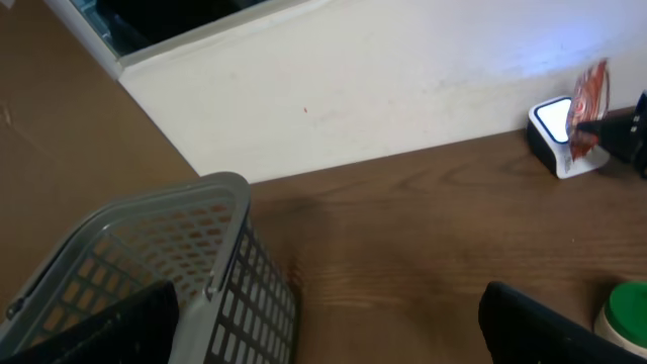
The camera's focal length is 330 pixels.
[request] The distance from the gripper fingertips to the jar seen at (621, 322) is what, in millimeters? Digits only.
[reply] 404
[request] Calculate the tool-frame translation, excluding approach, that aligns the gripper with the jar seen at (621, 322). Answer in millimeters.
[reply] right 304, then down 205
